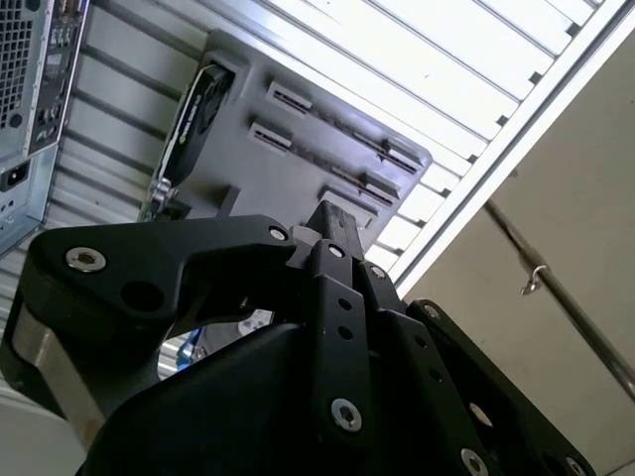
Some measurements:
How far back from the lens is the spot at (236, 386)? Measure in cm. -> 6.6 centimeters
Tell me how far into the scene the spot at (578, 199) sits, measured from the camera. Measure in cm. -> 127.2 centimeters
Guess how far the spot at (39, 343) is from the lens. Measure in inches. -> 2.7 inches
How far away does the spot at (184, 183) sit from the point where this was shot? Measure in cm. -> 36.9 centimeters
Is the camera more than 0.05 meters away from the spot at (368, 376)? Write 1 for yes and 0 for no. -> 1
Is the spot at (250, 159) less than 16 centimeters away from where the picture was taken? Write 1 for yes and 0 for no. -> 0
